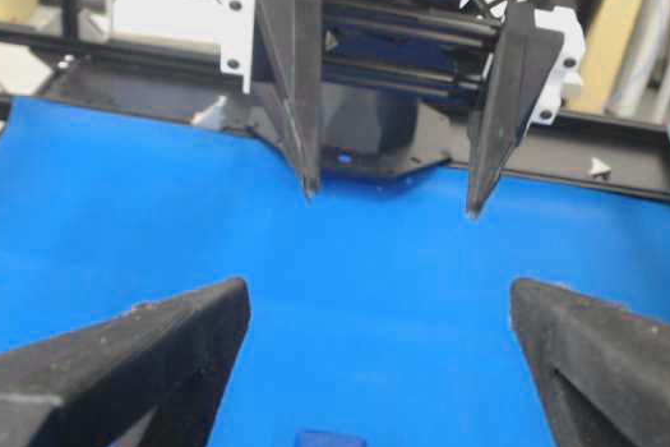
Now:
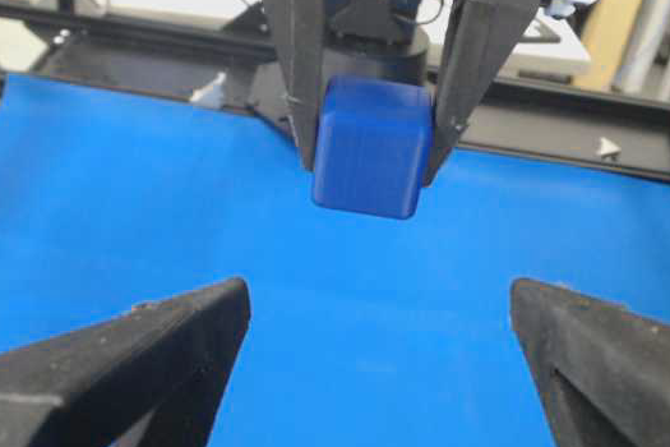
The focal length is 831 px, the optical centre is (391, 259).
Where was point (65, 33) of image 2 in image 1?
[69, 58]
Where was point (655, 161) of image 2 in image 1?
[645, 180]
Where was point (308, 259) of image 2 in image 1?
[306, 275]
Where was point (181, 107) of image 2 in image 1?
[182, 129]
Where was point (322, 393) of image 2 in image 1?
[320, 404]
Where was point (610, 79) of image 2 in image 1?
[603, 102]
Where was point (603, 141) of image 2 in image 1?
[593, 161]
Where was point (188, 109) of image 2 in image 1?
[189, 130]
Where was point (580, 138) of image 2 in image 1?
[571, 158]
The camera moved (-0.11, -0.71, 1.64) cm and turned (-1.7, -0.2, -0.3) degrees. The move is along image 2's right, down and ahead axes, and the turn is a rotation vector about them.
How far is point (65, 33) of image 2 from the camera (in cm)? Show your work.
Same point in image 1: (69, 58)
Lens distortion: small
With the camera's turn undone = (69, 58) rotated by (1.7, 0.2, 0.3) degrees = (71, 30)
Parallax in x = 71 − 65 = 6 px, too small to triangulate
Depth by eye ≈ 86.6 cm
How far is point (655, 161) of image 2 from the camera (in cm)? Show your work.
Same point in image 1: (645, 180)
Lens distortion: small
With the camera's turn undone = (645, 180) rotated by (1.7, 0.2, 0.3) degrees = (649, 156)
Parallax in x = 649 − 655 = -6 px, too small to triangulate
Depth by eye ≈ 86.1 cm
